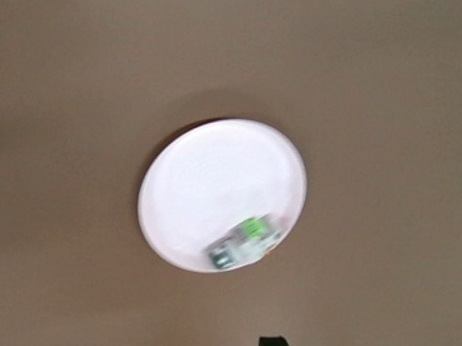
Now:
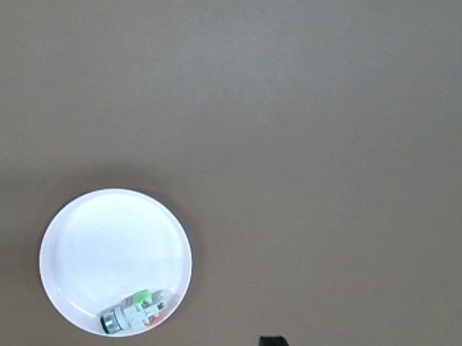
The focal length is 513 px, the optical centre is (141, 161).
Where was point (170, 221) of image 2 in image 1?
[275, 142]
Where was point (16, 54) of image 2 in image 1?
out of view
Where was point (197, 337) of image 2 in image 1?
[303, 251]
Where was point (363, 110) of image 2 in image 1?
out of view
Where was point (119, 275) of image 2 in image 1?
[223, 208]
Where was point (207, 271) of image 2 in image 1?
[314, 186]
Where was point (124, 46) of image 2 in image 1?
out of view
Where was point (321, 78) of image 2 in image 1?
out of view
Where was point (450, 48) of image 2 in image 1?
out of view
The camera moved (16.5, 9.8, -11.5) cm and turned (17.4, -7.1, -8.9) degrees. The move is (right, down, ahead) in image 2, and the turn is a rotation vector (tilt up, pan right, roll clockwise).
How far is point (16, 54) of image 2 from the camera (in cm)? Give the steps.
Match in image 1: out of view, so can't triangulate
Depth ≈ 60.8 cm
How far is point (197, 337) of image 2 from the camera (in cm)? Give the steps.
Match in image 1: (303, 251)
Lens distortion: small
With the camera's turn undone = (303, 251) rotated by (-17.4, 7.1, 8.9) degrees = (369, 471)
Parallax in x = 369 − 197 = 172 px
Pixels from centre = 369 − 141 = 228 px
Depth = (focal length × move right − pixels from centre × move ahead) / parallax = (513 × 16.5 − 228 × (-11.5)) / 172 = (8464.5 − (-2622)) / 172 = 11086.5 / 172 = 64.5 cm
